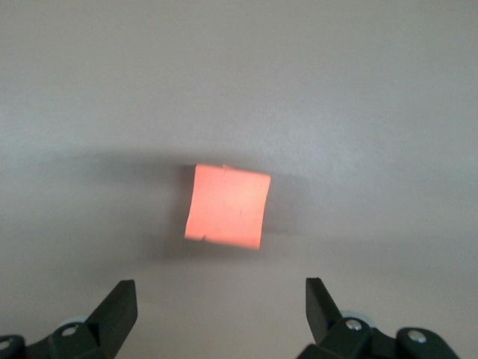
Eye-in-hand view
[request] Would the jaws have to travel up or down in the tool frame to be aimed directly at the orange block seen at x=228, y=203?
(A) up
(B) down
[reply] (A)
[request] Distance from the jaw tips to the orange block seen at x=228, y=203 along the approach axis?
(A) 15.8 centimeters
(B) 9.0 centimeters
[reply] (B)
